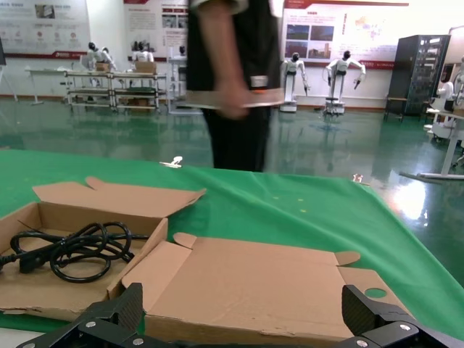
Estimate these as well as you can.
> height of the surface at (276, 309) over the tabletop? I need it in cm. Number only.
3.4
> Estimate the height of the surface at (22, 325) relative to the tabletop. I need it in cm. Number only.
0.0
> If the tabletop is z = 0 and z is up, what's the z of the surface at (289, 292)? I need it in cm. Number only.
2.6
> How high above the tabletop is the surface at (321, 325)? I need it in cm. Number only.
3.4
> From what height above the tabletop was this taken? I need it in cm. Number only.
30.2
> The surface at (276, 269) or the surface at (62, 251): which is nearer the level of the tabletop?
surface at (276, 269)
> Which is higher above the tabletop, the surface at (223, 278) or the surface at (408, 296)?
surface at (223, 278)
